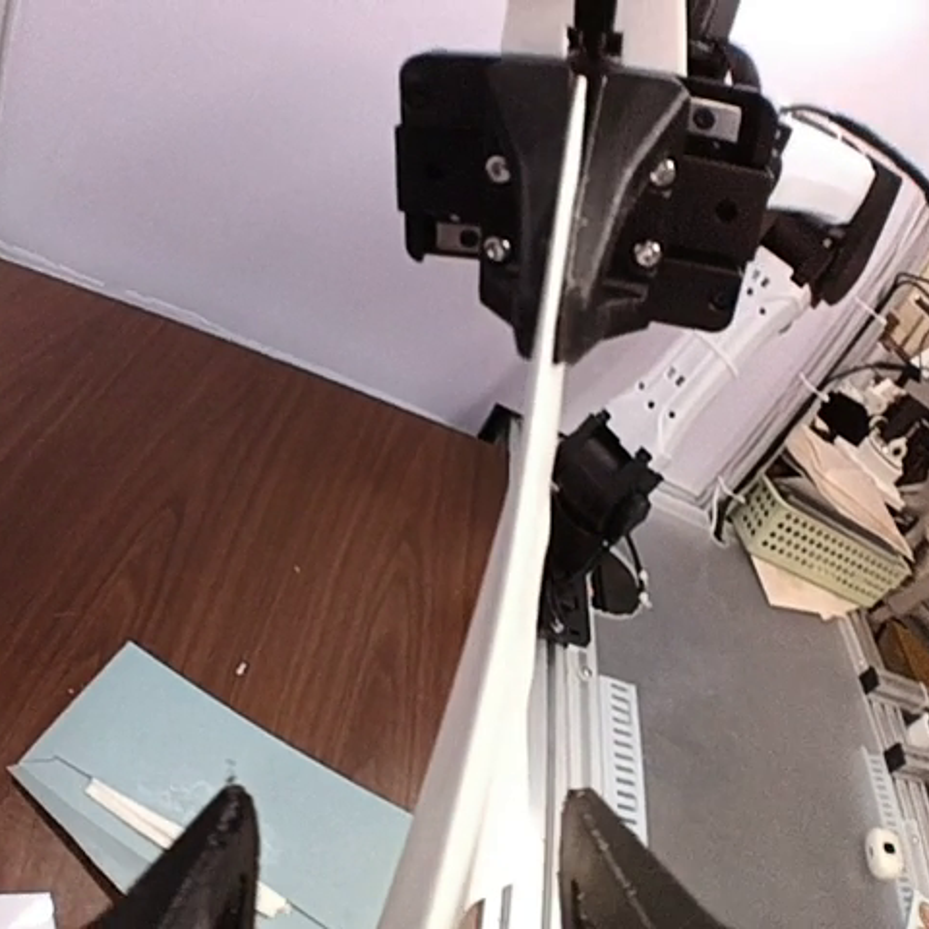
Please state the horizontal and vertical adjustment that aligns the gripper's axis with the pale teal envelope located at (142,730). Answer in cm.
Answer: You'd move 15.7 centimetres left and 19.0 centimetres down.
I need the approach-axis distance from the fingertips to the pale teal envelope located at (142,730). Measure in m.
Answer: It's 0.192 metres.
